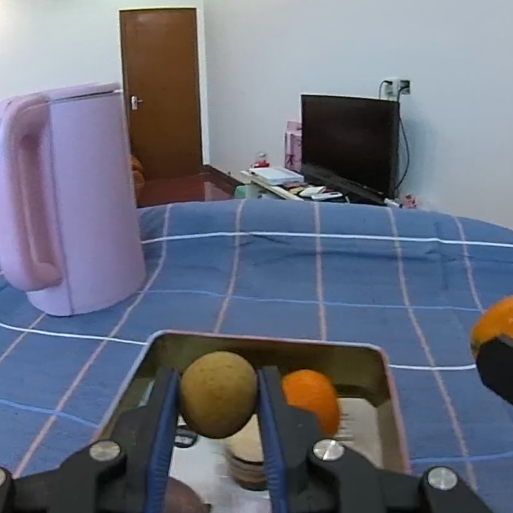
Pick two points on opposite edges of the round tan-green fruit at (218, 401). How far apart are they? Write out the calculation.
Physical size ≈ 2.7 cm
Edge pixels: (218, 351), (218, 439)
Size in pixels = 439 − 351 = 88 px
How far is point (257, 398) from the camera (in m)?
0.110
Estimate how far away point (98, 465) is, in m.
0.072
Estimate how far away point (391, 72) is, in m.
1.443
